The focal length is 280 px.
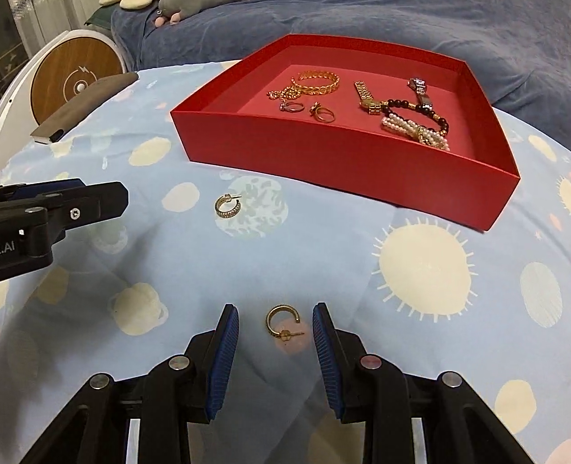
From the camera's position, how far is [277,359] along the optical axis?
4.83 inches

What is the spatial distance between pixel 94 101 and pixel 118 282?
39.9 centimetres

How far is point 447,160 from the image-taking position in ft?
0.42

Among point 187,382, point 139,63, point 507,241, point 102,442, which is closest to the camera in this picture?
point 102,442

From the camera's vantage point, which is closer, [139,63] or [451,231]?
[451,231]

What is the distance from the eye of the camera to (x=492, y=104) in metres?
0.52

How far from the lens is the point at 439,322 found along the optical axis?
0.12m

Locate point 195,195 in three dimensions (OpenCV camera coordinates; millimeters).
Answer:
(-66, -27, 193)

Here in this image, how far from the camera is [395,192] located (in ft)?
0.54

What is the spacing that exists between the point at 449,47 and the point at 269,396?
820 millimetres

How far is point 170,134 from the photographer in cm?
25.2

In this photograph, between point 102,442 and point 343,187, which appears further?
point 343,187

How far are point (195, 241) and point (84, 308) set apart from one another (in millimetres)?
93

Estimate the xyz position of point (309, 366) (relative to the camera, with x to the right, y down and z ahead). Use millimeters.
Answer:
(12, 64, 120)

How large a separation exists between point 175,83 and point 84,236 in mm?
279

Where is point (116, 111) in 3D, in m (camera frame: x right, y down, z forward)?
(-0.250, -0.183, 0.325)

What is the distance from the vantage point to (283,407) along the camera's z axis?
0.355 feet

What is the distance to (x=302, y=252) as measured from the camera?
0.520 ft

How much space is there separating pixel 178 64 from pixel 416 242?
3.513 feet

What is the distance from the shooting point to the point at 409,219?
0.539 ft

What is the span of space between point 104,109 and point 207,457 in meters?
0.47

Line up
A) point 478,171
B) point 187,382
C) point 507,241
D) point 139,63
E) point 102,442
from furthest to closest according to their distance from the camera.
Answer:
point 139,63, point 507,241, point 478,171, point 187,382, point 102,442

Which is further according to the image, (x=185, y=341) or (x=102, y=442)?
(x=185, y=341)
